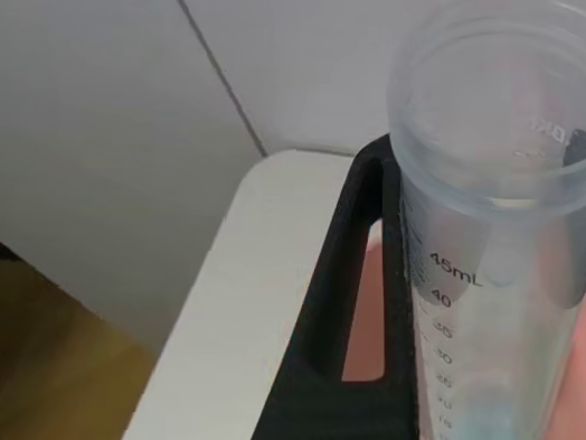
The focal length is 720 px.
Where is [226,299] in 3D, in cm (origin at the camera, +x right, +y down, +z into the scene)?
(-3.3, 4.2, 40.5)

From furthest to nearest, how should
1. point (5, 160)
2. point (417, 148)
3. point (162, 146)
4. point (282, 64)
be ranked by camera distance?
point (5, 160)
point (162, 146)
point (282, 64)
point (417, 148)

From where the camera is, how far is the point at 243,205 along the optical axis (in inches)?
17.03

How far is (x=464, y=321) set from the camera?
0.381 feet

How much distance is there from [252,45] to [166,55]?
0.06m

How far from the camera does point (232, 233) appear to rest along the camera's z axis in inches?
16.73

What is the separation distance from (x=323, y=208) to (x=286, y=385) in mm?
335

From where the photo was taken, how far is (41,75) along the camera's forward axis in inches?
18.27

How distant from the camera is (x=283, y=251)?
0.41m

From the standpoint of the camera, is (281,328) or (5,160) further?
(5,160)

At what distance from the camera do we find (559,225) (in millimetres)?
95

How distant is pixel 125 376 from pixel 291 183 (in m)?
0.91

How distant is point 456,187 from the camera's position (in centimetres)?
9.4

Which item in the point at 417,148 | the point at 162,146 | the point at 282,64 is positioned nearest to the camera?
the point at 417,148

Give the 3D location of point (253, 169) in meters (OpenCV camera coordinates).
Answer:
(-0.022, -0.031, 0.445)

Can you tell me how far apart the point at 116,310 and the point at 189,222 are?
38.0 centimetres

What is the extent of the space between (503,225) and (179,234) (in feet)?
1.81

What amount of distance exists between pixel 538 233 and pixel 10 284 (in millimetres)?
1442

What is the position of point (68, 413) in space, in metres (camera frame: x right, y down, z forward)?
(-0.347, 0.306, 1.254)

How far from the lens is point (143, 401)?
0.39 m

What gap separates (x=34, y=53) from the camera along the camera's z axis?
0.44m

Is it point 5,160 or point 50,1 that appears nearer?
point 50,1
